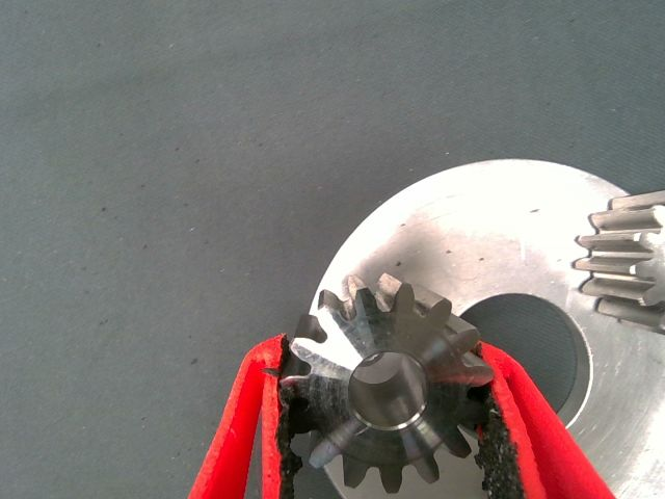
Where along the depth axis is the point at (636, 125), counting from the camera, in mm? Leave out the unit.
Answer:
142
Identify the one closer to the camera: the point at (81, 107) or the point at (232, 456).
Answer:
point at (232, 456)
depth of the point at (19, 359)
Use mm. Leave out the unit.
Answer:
138
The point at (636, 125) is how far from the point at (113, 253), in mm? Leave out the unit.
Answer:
187
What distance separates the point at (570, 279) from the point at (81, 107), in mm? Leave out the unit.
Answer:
174
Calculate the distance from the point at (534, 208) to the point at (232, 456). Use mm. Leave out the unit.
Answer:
115
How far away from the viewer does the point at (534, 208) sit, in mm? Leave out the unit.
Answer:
132
